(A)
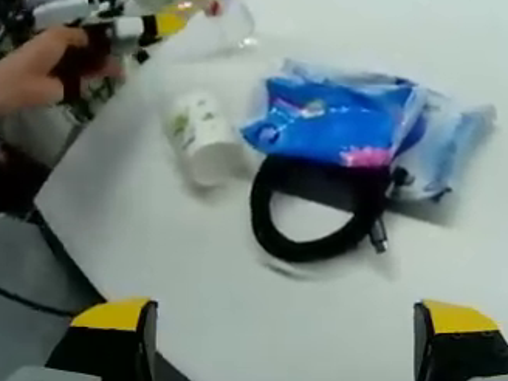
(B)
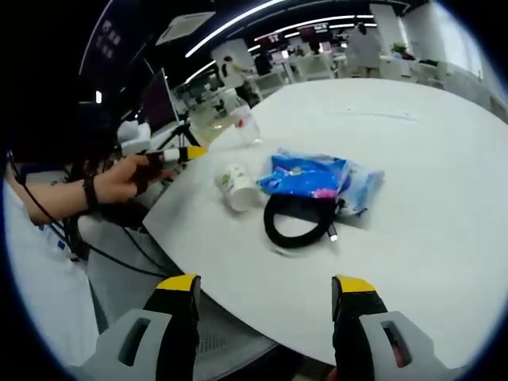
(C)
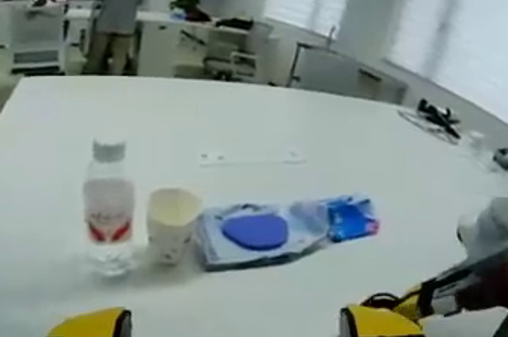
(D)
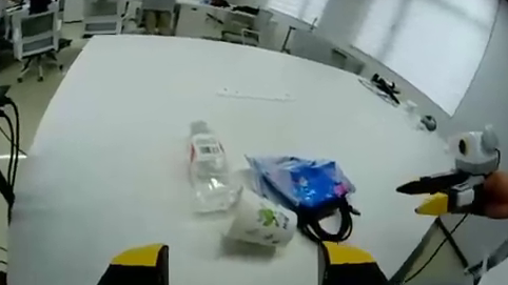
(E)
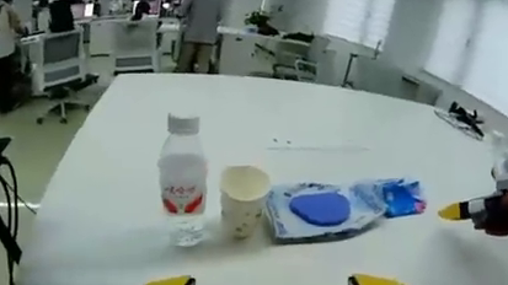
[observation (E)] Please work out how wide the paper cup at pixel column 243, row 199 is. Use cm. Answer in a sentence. A gripper closing on the paper cup at pixel column 243, row 199 needs an opening of about 5.4 centimetres.
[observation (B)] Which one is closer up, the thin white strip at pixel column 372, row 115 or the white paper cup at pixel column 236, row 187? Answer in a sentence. The nearer to the camera, of the thin white strip at pixel column 372, row 115 and the white paper cup at pixel column 236, row 187, is the white paper cup.
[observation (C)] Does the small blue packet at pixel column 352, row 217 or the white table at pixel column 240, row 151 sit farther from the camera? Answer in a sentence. For the small blue packet at pixel column 352, row 217 versus the white table at pixel column 240, row 151, the deeper object is the white table.
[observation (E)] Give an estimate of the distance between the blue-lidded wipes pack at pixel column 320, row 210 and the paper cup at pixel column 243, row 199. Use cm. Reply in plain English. Straight-line distance, the blue-lidded wipes pack at pixel column 320, row 210 to the paper cup at pixel column 243, row 199: 16.5 centimetres.
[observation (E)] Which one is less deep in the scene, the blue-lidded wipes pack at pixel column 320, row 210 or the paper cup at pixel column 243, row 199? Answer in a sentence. Between the blue-lidded wipes pack at pixel column 320, row 210 and the paper cup at pixel column 243, row 199, the one more in the foreground is the paper cup.
